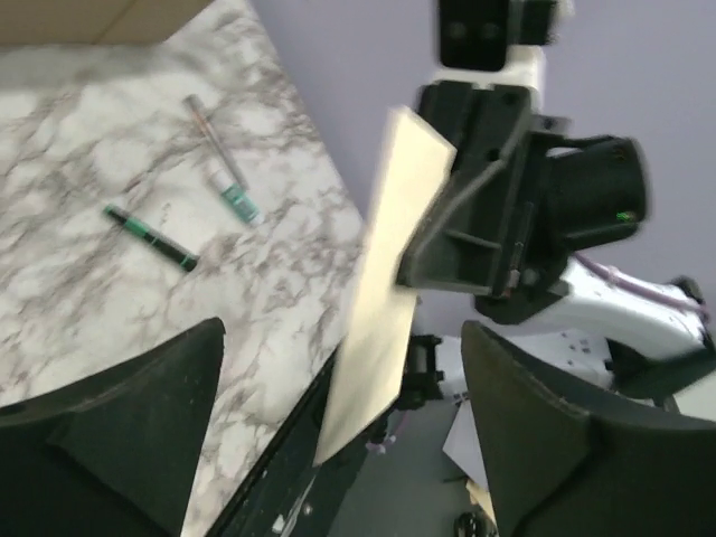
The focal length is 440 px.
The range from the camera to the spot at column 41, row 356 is 330mm.
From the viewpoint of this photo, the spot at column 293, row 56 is 747mm away.
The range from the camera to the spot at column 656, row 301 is 403mm.
